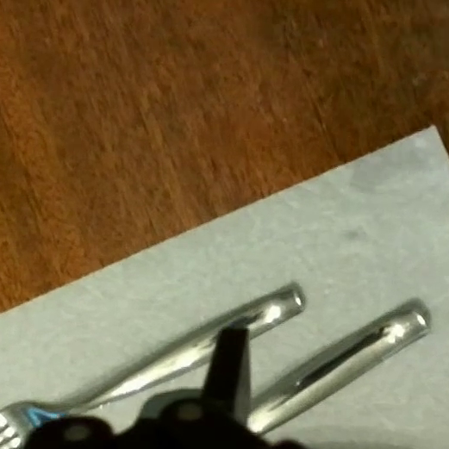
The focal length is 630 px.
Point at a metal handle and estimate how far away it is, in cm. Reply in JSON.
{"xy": [258, 315], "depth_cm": 26.9}
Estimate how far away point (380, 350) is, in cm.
26.9
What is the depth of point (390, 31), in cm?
24.9
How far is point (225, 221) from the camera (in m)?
0.266
